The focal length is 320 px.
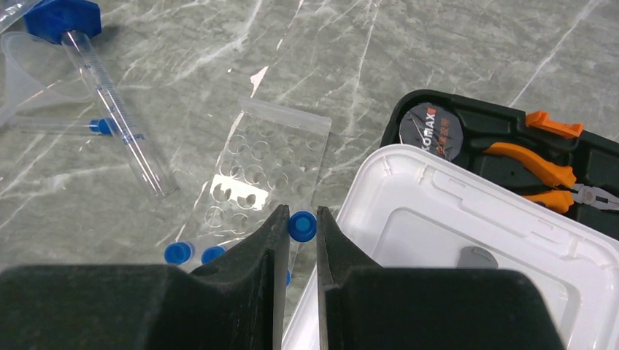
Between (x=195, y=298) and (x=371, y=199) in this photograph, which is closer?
(x=195, y=298)

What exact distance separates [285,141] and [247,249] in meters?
0.19

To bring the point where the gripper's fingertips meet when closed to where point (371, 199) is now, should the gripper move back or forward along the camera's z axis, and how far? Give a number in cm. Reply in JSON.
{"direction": "forward", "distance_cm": 8.1}

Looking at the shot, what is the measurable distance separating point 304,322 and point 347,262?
15.9 cm

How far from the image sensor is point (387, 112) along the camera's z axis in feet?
0.93

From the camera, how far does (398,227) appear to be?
9.12 inches

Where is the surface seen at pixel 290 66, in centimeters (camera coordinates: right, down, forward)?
(-2.3, -9.7, 28.6)

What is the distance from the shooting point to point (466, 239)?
23.4cm

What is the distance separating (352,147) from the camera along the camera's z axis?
279mm

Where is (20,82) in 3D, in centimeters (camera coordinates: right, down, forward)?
(-25.6, -7.9, 27.2)

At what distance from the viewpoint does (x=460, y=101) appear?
253 millimetres

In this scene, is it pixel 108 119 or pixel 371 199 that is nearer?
pixel 371 199

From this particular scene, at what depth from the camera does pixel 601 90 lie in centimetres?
29.6

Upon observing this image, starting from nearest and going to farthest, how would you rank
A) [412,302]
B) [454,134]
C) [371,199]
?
[412,302] < [371,199] < [454,134]

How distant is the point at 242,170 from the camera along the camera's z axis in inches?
10.70

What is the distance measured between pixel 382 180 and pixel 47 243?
276 millimetres

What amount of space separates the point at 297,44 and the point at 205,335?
0.926ft

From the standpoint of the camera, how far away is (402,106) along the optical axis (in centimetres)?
25.0

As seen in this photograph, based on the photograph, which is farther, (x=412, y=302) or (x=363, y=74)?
(x=363, y=74)

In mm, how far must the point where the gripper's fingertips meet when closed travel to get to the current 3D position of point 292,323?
105

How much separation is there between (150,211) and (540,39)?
1.283 ft

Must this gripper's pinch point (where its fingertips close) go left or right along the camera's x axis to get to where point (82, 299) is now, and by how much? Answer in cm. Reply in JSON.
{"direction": "left", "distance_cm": 1.8}

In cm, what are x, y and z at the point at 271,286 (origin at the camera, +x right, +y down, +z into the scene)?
(-1.1, 3.0, 8.2)

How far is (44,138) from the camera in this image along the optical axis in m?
0.27

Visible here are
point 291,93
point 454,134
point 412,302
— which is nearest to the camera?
point 412,302

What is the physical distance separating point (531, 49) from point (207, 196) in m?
0.33

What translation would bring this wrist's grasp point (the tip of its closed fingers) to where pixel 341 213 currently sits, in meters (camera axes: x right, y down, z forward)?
(0.024, 0.009, 0.071)
